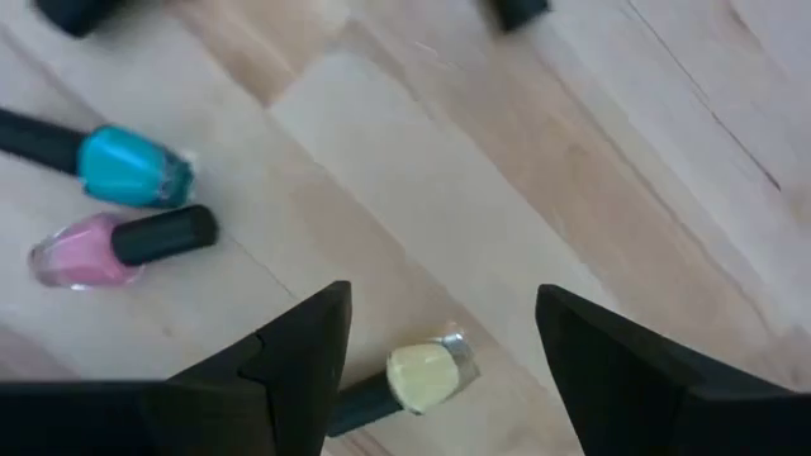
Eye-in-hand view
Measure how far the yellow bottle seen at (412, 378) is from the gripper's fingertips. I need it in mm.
64 millimetres.
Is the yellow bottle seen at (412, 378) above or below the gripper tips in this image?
Below.
